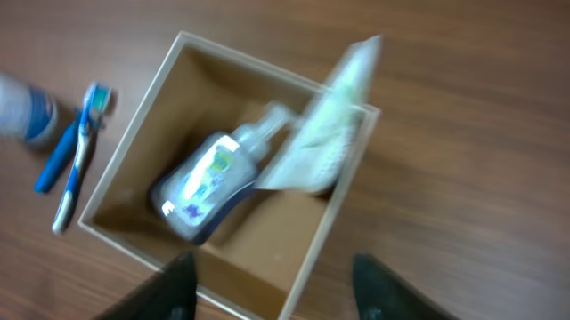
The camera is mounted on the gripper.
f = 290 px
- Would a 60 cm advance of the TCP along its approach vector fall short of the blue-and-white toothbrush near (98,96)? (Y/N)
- N
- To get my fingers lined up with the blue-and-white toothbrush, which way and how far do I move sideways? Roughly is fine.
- 23 cm to the left
